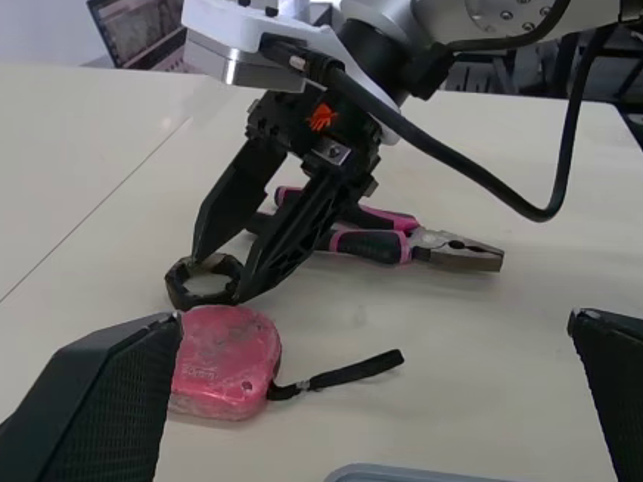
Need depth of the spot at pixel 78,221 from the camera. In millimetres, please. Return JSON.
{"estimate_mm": 385}
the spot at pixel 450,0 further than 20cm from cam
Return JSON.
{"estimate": true}
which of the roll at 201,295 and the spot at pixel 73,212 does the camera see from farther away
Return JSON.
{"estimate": "spot at pixel 73,212"}
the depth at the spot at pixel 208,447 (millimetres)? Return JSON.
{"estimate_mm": 230}
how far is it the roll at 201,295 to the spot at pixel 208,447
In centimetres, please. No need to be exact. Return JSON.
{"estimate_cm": 9}
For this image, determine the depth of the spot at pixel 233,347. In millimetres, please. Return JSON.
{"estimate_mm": 264}
